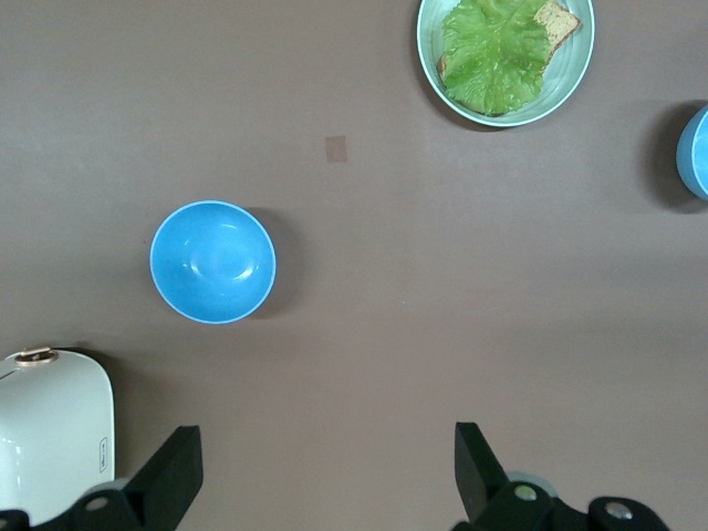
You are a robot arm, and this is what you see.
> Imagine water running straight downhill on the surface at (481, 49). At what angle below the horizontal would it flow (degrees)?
6°
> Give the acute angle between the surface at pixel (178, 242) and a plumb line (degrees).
32°
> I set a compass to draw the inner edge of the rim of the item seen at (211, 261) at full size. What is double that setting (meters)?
0.125 m
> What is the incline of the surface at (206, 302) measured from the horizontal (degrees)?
58°
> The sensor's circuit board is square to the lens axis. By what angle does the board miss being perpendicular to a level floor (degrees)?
82°
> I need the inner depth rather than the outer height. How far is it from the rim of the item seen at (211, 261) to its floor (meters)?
0.046 m
